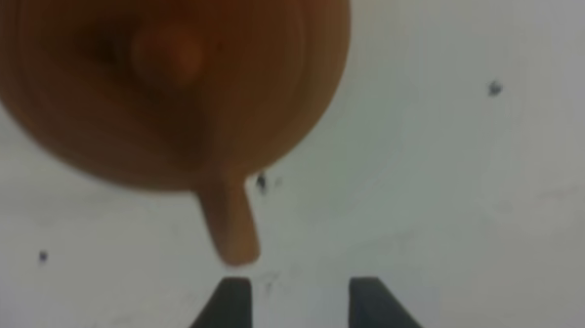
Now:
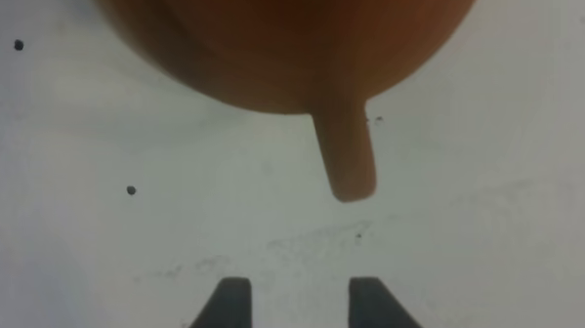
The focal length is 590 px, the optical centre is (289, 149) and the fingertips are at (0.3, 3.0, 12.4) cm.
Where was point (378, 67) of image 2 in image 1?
[248, 154]
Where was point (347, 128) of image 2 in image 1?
[225, 206]
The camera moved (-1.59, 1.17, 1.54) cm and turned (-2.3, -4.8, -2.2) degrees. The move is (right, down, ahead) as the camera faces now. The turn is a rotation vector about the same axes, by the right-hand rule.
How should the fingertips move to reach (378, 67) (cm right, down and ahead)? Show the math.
Match in image 1: (248, 154)
Lens distortion: small
Without the rotation = (248, 154) rotated by (2.3, 4.8, 2.2) degrees = (298, 130)
Disparity in x = 298 - 378 = -80 px
Pixels from centre = 298 - 289 = 9 px
Depth = (focal length · move right - pixels from centre · move ahead) / disparity = (590 · (-1.59) - 9 · 1.54) / (-80) = (-938.1 - 13.86) / (-80) = -951.96 / (-80) = 11.9 cm
Right of the camera = (x - centre x) · depth / focal length = (378 - 289) · 11.9 / 590 = 1.8 cm
Down from the camera = (y - centre y) · depth / focal length = (67 - 149) · 11.9 / 590 = -1.7 cm
From the fingertips = (right, down, depth) - fingertips = (1.8, -1.7, 11.9) - (0.3, 3.0, 12.4) = (1.5, -4.7, -0.5) cm
Would closing now pinch that exact spot? no
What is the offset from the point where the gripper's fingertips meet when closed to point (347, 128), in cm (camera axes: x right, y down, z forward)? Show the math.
Match in image 1: (225, 206)
Lens distortion: small
Without the rotation = (225, 206) rotated by (2.3, 4.8, 2.2) degrees = (273, 180)
Disparity in x = 273 - 347 = -74 px
Pixels from centre = 273 - 289 = -16 px
Depth = (focal length · move right - pixels from centre · move ahead) / disparity = (590 · (-1.59) - (-16) · 1.54) / (-74) = (-938.1 - (-24.64)) / (-74) = -913.46 / (-74) = 12.3 cm
Right of the camera = (x - centre x) · depth / focal length = (347 - 289) · 12.3 / 590 = 1.2 cm
Down from the camera = (y - centre y) · depth / focal length = (128 - 149) · 12.3 / 590 = -0.4 cm
From the fingertips = (right, down, depth) - fingertips = (1.2, -0.4, 12.3) - (0.3, 3.0, 12.4) = (0.9, -3.4, -0.1) cm
Would closing now pinch that exact spot? no
